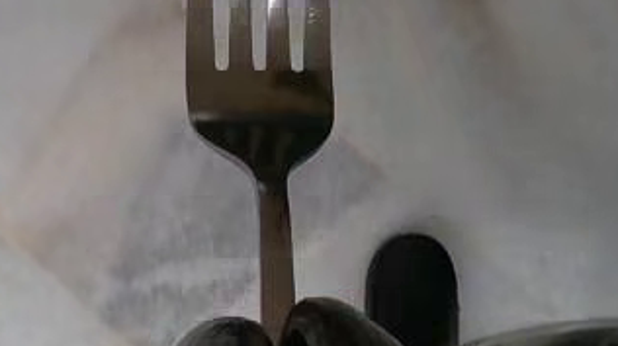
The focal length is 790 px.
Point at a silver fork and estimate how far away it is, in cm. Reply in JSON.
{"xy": [266, 118], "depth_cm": 12.3}
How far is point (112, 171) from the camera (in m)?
0.695
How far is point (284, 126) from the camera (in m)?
0.123
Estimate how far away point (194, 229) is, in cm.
68.3
